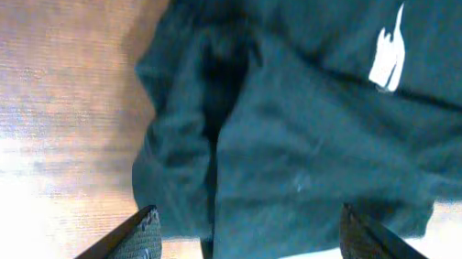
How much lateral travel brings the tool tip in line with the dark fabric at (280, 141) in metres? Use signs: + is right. 0.017
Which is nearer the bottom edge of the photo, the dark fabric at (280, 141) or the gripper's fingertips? the gripper's fingertips
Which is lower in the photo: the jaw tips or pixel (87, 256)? pixel (87, 256)
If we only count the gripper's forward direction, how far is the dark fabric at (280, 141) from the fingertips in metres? 0.078
